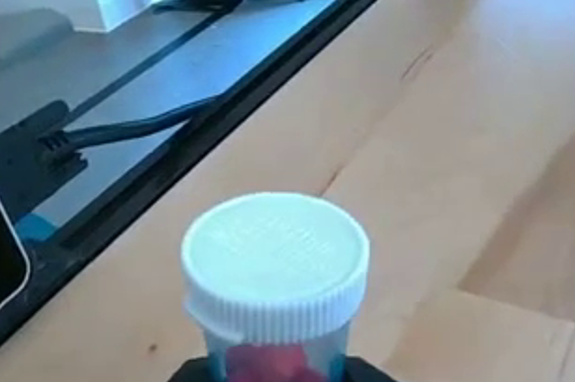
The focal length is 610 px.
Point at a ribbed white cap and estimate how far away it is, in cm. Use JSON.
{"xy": [275, 248], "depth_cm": 8.5}
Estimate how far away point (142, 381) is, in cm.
14.9
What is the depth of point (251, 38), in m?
2.370
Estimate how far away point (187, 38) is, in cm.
245.9
